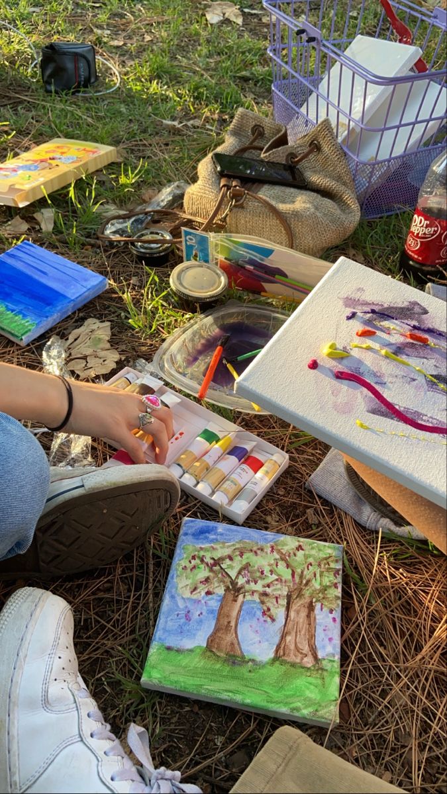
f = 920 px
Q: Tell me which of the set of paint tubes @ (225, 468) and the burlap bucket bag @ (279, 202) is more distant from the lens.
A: burlap bucket bag
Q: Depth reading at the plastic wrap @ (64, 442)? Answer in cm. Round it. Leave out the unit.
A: 133
